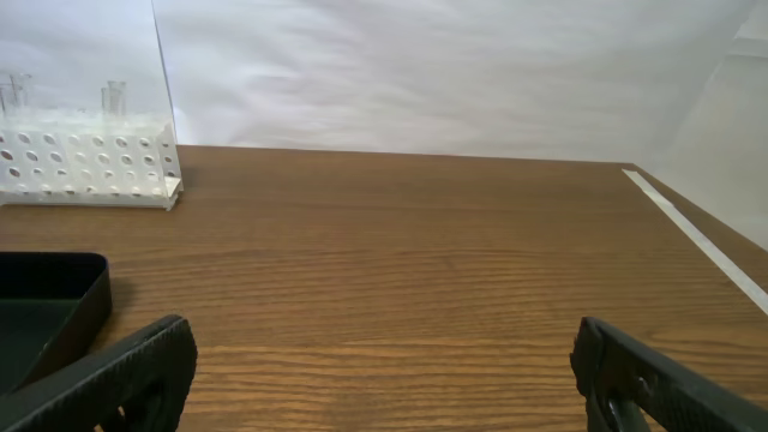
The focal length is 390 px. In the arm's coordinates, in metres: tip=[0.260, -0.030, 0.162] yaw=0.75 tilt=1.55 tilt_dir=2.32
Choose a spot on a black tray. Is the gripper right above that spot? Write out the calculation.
Black tray: pixel (54, 283)
Where the gripper would land: below the image
Gap right in the image: about -0.254 m
Gap up in the image: about 0.169 m
Image right, in the arm's axes = (cos(yaw), sin(yaw)) = (cos(0.75), sin(0.75)) = (0.732, 0.682)
Image up, in the arm's axes = (-sin(yaw), cos(yaw)) = (-0.682, 0.732)
Move = gap right * image right + gap up * image up = -0.254 * (0.732, 0.682) + 0.169 * (-0.682, 0.732) = (-0.301, -0.050) m
Target = tip + move = (0.260, -0.030) + (-0.301, -0.050) = (-0.041, -0.080) m
Length of the move = sqrt((-0.301)^2 + (-0.050)^2) = 0.305 m
Lined up (within 0.02 m)? 0.305 >= 0.02, so no
